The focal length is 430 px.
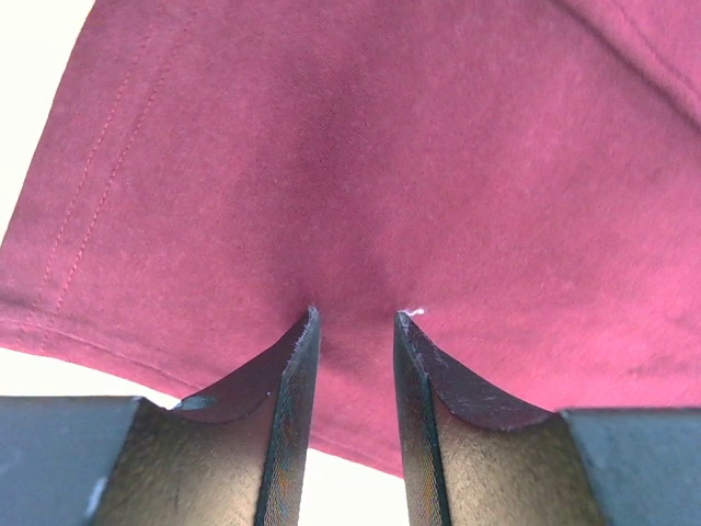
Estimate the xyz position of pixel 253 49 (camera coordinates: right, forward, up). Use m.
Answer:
(-0.029, 0.117, 0.059)

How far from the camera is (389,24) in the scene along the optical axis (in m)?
0.118

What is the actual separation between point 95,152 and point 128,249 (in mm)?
30

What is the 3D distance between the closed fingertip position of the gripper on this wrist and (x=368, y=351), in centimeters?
1.7

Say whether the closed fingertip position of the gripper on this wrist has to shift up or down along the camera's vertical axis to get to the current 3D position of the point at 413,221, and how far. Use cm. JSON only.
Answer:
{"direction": "up", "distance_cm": 3.5}

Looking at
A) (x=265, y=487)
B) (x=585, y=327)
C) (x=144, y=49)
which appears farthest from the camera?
(x=585, y=327)

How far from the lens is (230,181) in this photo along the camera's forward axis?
13.0cm

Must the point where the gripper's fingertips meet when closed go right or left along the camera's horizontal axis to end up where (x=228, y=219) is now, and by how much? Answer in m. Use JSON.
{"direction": "left", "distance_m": 0.040}

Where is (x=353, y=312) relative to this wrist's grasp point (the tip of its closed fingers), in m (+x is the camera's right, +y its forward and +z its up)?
(-0.001, 0.004, 0.004)

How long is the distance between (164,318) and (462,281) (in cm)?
10.5

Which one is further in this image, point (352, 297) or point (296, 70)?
point (352, 297)

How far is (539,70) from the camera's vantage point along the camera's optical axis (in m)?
0.128

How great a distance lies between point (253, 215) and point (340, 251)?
0.100 ft

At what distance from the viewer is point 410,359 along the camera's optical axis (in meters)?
0.102

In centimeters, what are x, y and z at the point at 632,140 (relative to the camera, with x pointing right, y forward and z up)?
(9.1, 14.1, 4.2)

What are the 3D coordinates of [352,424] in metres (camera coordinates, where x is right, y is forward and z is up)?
(-0.002, 0.173, -0.064)

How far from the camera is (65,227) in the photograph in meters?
0.129

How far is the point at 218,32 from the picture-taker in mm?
114

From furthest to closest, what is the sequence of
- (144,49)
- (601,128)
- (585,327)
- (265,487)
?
(585,327) → (601,128) → (144,49) → (265,487)

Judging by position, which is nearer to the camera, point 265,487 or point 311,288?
point 265,487

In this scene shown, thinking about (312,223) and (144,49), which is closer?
(144,49)

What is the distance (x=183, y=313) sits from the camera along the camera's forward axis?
145 millimetres

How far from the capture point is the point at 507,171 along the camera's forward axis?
5.49 inches

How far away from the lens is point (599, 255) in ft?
0.515

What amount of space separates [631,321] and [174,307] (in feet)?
0.573

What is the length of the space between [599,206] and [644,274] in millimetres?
38

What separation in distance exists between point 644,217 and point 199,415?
16.0 cm
